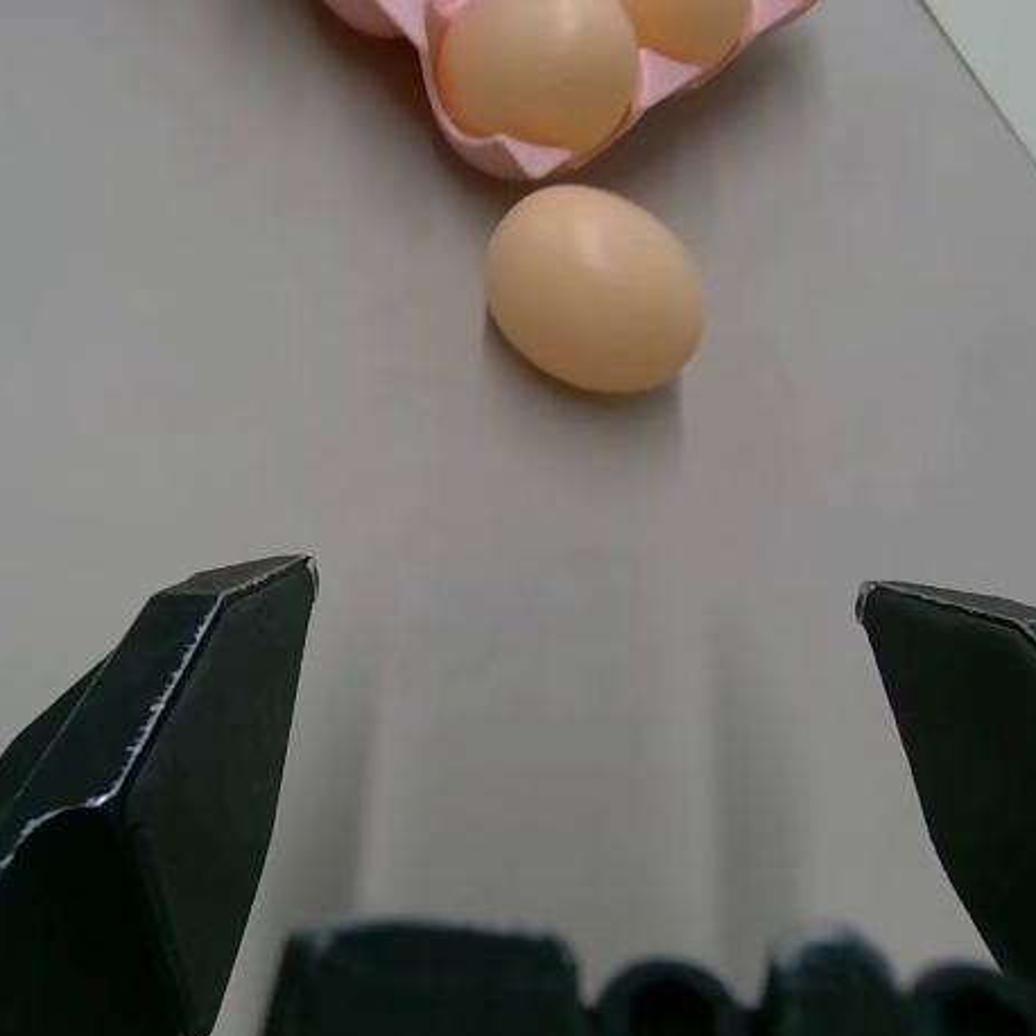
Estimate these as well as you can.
- Determine the physical width of the egg at column 596, row 295. Report lengths in centimeters. Digits only.
= 4.3
